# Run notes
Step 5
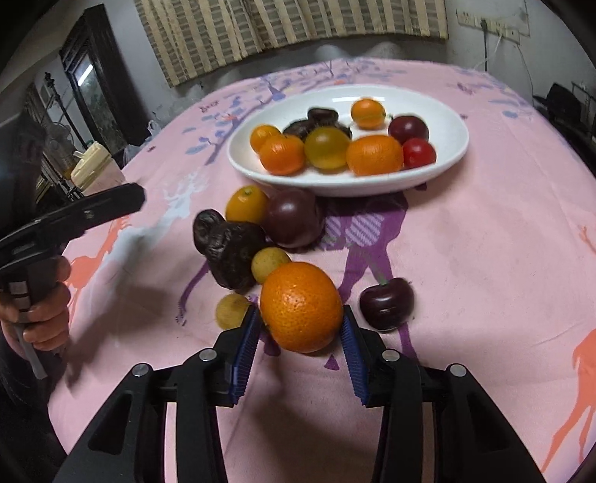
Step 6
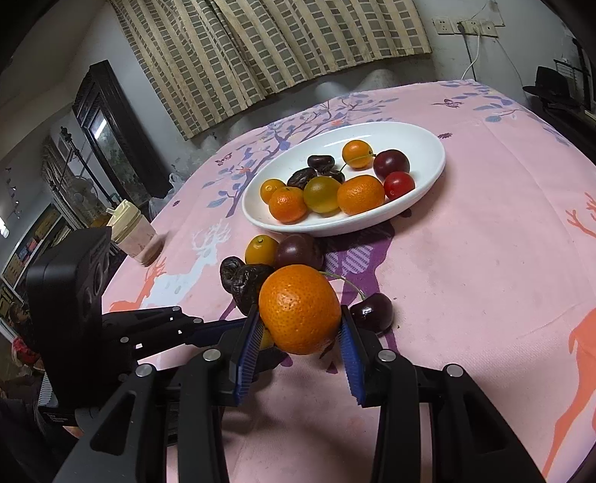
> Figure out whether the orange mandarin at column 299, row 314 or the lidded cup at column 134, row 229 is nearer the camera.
the orange mandarin
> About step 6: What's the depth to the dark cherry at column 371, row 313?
5.0 inches
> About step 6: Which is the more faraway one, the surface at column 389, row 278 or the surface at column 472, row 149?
the surface at column 472, row 149
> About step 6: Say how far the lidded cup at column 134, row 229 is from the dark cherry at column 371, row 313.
16.4 inches
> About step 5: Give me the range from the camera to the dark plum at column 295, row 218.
5.7 inches
